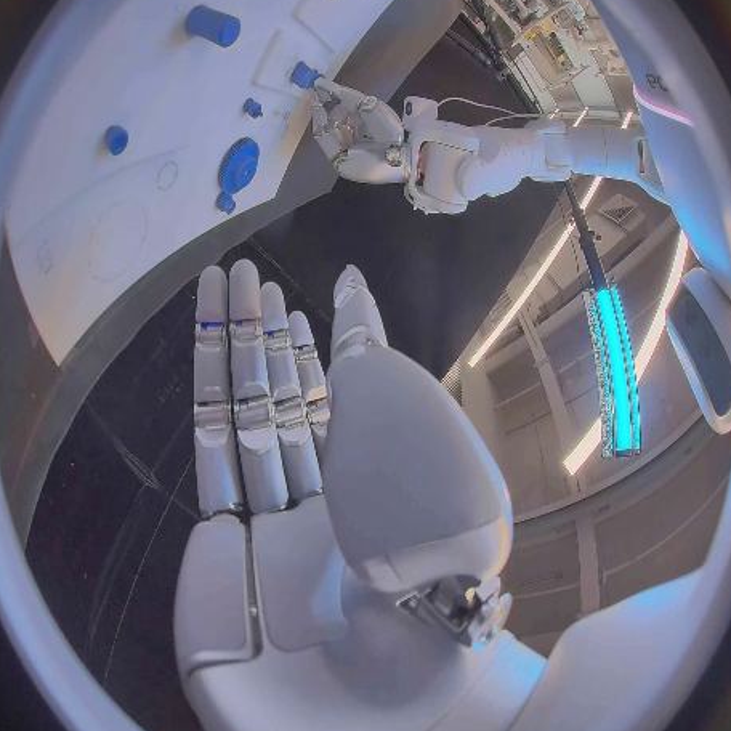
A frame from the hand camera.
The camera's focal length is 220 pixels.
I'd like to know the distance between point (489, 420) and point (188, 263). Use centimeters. ~283.5 centimeters
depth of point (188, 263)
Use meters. ~0.230 meters
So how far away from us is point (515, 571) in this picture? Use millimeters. ~1335 millimeters
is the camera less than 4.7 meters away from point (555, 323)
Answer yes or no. Yes
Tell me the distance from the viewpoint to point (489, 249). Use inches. ~43.9 inches
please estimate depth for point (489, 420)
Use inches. ~92.6 inches
